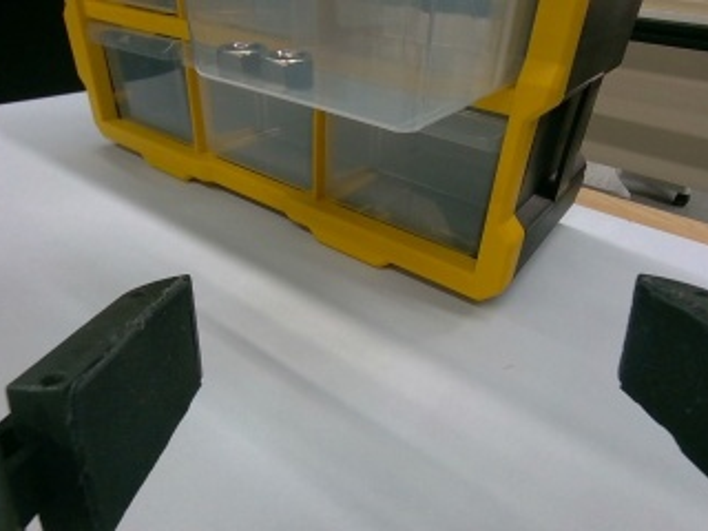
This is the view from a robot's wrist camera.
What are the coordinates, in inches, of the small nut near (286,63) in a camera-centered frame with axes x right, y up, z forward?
(-1.2, 3.0, 7.0)
